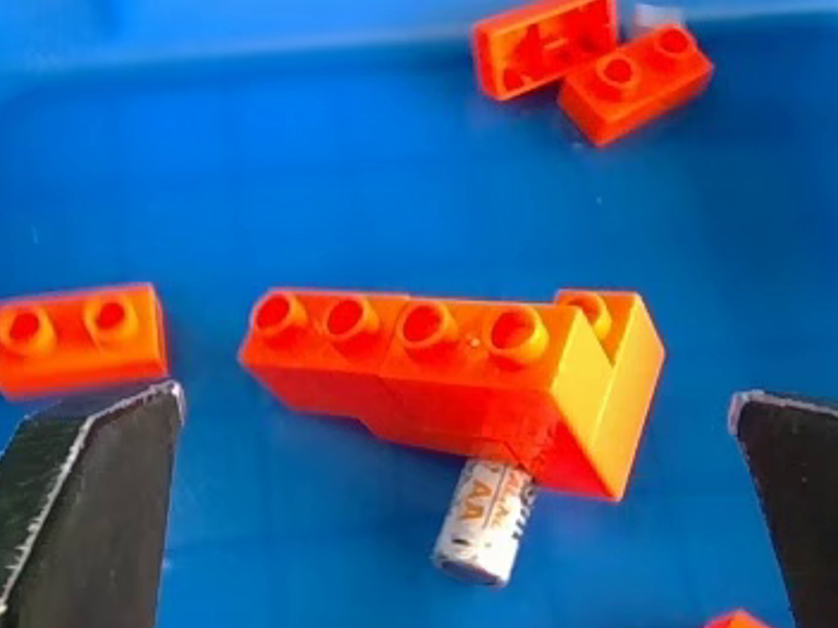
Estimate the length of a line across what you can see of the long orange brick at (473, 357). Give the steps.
True size ≈ 7.0 cm
Edges: (263, 297), (649, 408)
Size in pixels = √((649 − 263)² + (408 − 297)²) = 402 px
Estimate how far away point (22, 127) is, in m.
0.196
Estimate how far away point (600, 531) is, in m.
0.170
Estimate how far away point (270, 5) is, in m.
0.200
